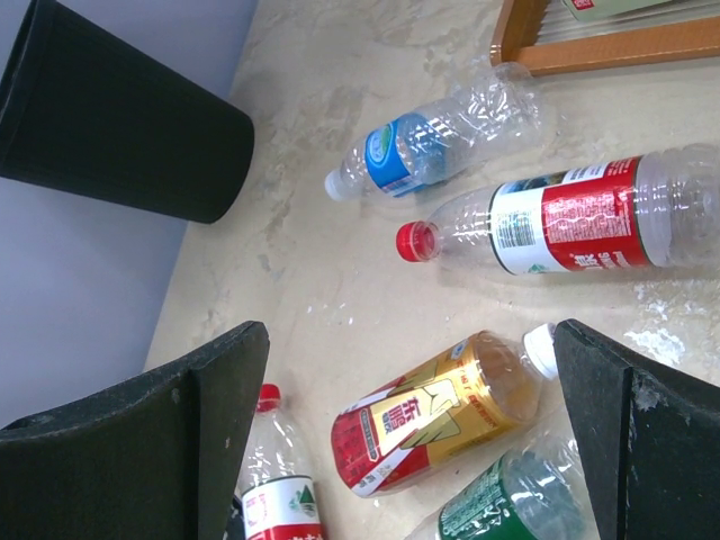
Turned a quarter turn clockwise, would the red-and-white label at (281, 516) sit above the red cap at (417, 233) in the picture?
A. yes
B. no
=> A.
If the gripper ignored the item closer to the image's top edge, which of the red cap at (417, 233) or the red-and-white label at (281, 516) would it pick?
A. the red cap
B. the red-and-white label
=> B.
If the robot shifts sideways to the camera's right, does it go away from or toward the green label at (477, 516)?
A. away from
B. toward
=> B.
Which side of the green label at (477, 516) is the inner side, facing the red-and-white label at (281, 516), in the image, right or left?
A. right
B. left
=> B.
